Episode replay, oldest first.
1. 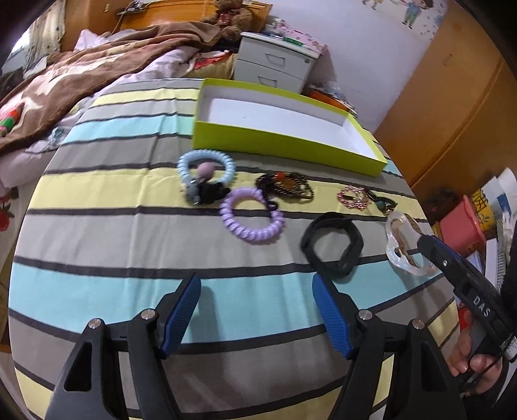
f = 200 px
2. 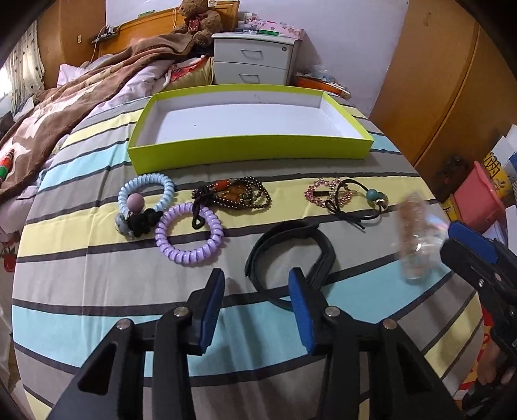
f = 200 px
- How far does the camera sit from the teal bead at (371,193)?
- Around 17.4 cm.
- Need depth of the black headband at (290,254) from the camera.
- The camera is 14.5 cm from the black headband at (290,254).
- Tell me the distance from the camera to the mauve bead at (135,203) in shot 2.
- Estimated at 13.2 cm.
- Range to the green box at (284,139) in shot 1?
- That's 19.5 cm.
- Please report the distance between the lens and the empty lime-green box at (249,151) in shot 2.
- Roughly 18.3 cm from the viewpoint.
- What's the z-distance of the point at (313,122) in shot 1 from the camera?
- Around 30.2 cm.
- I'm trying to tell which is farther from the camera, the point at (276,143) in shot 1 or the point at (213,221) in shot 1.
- Farther: the point at (276,143) in shot 1
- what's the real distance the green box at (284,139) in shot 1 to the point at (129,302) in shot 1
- I'd say 20.2 cm.
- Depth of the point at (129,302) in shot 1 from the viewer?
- It's 10.5 cm away.
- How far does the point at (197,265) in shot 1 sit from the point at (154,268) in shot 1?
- Close to 3.1 cm.
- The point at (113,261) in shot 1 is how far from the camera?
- Looks like 11.5 cm.
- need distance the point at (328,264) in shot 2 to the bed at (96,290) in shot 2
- I'd say 17.4 cm.
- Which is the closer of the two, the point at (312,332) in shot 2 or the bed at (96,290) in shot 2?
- The closer one is the point at (312,332) in shot 2.
